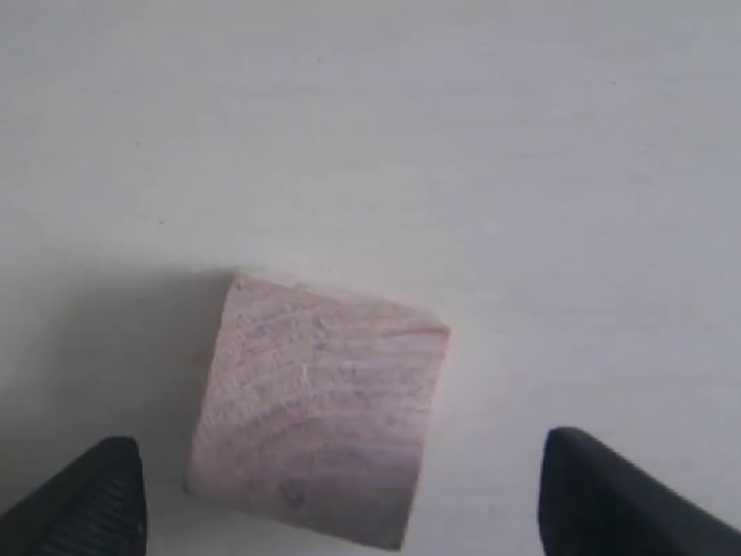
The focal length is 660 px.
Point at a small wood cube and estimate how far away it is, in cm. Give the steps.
Pixel: (316, 424)
Edge pixels: (289, 524), (344, 293)
Size in pixels = √((344 - 289)² + (524 - 293)²) = 237 px
Physical size ≈ 4.1 cm
Distance from the camera = focal length · physical size / size in pixels = 660 · 4.1 / 237 = 11.4 cm
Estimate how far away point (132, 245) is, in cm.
15.7
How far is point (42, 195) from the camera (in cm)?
15.8
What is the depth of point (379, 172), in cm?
15.3
